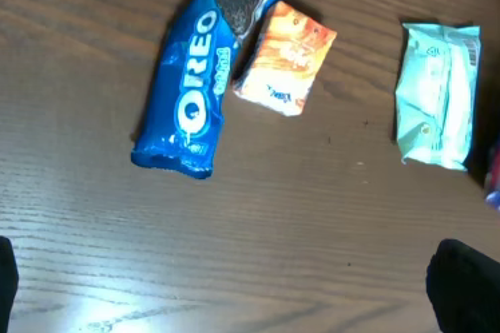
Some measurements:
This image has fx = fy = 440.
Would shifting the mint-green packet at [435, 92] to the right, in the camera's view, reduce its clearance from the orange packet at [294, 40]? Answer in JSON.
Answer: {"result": "no"}
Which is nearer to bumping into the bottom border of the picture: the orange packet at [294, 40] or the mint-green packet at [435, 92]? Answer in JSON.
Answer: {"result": "the mint-green packet"}
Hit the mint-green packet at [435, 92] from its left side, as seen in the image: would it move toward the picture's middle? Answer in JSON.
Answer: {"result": "no"}
